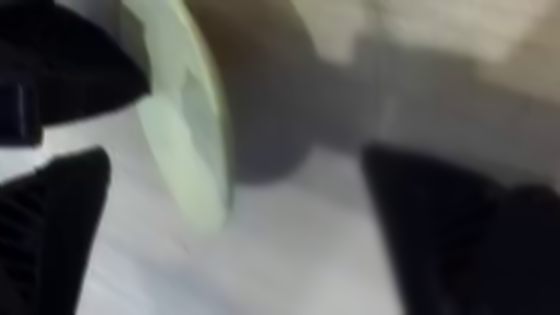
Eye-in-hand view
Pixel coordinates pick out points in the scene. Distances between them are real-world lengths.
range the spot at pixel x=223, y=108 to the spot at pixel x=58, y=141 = 0.206 m.
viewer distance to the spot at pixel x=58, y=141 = 0.348 m.
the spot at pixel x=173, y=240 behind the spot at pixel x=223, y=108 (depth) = 0.147 m.
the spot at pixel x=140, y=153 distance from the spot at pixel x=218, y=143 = 0.130 m.
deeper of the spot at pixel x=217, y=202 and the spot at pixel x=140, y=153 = The spot at pixel x=140, y=153.
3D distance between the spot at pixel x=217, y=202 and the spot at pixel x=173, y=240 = 0.127 m.
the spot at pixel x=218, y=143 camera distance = 0.191 m.
